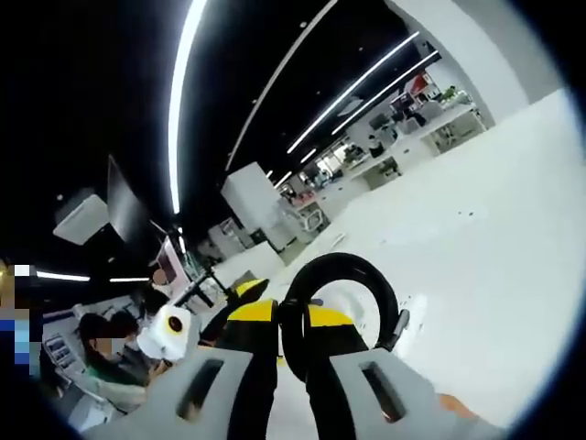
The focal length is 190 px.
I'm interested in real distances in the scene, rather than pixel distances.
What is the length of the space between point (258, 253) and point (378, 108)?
15.827 feet

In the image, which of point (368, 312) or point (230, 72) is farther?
point (230, 72)

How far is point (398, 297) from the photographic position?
0.834 ft

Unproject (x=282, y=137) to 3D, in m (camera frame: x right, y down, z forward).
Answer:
(-0.245, -2.287, 5.052)

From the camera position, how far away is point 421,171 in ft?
2.227

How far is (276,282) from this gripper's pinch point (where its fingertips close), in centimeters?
63.4

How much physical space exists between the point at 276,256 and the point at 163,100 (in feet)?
8.039

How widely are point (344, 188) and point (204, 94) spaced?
244.1cm

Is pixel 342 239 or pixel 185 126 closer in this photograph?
pixel 342 239

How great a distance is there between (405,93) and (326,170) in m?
3.038

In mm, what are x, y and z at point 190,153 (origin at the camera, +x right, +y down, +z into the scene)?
(-1904, -1265, 3173)

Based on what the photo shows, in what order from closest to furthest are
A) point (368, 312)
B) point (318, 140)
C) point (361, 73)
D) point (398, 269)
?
point (368, 312), point (398, 269), point (361, 73), point (318, 140)

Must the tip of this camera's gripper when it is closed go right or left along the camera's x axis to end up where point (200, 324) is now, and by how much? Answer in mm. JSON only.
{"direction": "left", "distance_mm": 144}

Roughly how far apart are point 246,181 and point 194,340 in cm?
515.1

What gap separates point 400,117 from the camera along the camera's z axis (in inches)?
151.14

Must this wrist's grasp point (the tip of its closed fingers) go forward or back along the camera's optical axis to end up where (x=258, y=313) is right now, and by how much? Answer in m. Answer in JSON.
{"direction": "back", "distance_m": 0.030}

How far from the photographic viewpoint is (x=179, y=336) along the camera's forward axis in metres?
0.188

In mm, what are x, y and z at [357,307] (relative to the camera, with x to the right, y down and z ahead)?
(111, 146, 288)

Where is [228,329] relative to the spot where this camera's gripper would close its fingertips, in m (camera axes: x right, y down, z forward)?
(-0.042, -0.002, -0.048)

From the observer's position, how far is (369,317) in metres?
0.241

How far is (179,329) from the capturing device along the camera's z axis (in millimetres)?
196

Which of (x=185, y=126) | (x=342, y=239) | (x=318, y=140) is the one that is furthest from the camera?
(x=318, y=140)

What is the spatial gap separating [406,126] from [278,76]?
8.664 ft

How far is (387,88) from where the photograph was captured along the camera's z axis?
12.659ft

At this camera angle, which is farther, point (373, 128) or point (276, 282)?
point (373, 128)

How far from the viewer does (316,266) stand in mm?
121

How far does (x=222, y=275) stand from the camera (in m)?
2.048
